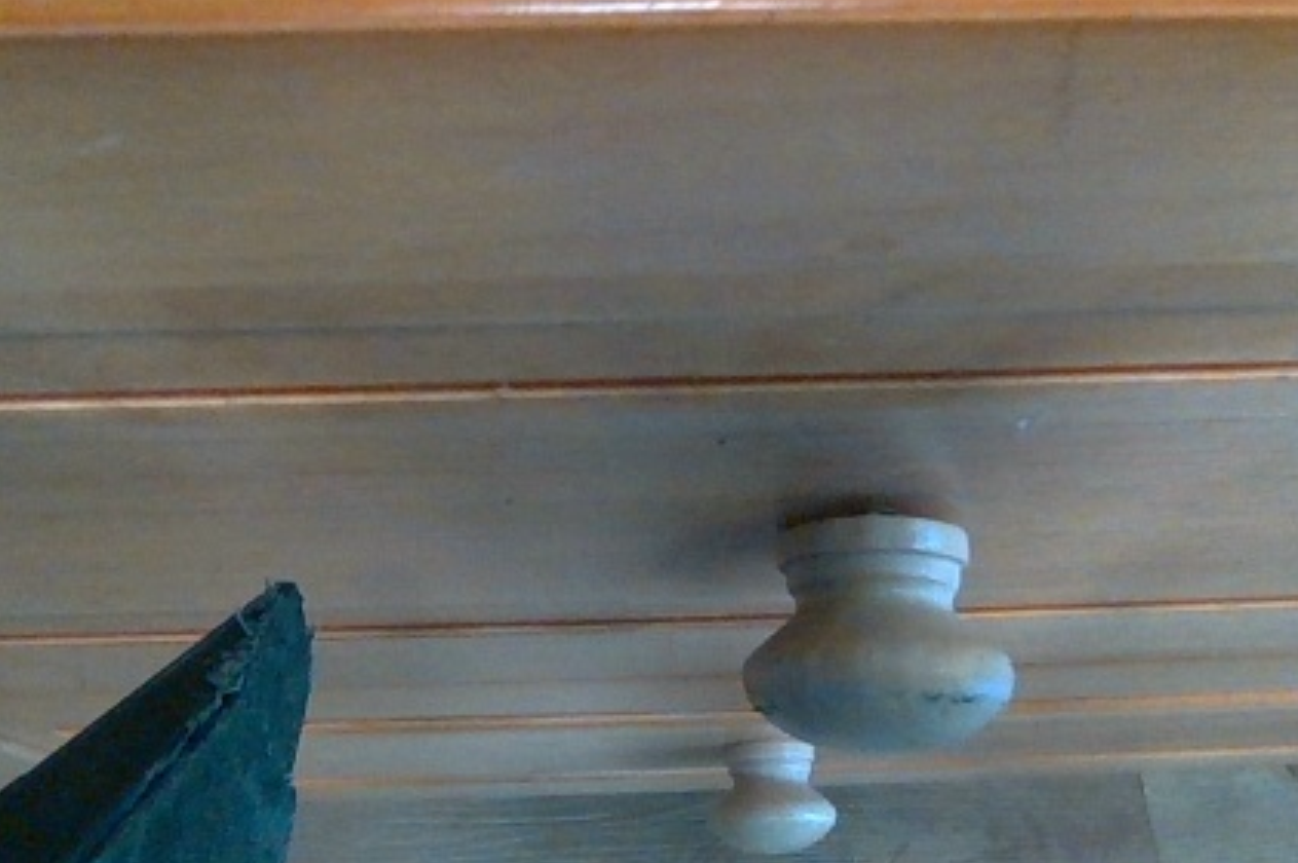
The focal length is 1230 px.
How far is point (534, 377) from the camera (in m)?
0.086
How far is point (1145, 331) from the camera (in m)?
0.082
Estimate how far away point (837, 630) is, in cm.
10.9
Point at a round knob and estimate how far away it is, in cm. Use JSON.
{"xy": [877, 667], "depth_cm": 10.7}
